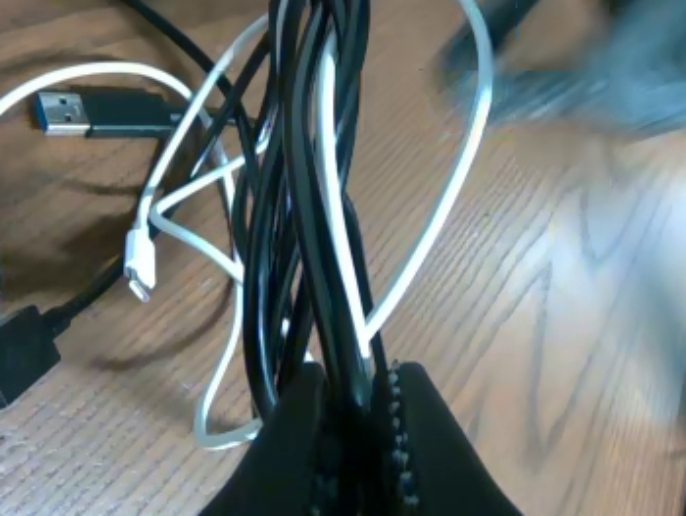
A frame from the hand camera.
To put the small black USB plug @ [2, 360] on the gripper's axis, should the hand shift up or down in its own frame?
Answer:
Go down.
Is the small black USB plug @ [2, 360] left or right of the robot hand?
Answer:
Easy: left.
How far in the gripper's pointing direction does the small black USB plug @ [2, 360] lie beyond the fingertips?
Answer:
Estimated 46 millimeters.
